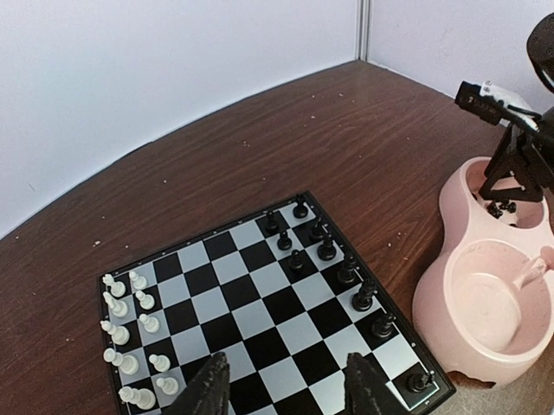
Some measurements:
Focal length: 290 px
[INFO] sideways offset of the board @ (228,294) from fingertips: 5.9cm left
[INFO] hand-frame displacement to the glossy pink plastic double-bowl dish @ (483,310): 20.4cm right, then 10.4cm down, then 12.2cm forward
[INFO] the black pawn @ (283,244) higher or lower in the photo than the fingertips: higher
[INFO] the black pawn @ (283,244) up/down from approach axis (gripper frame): 6.5cm down
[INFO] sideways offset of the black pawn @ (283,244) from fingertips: 0.5cm left
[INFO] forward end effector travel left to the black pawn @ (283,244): 20.1cm
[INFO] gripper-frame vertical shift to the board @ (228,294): 9.6cm down
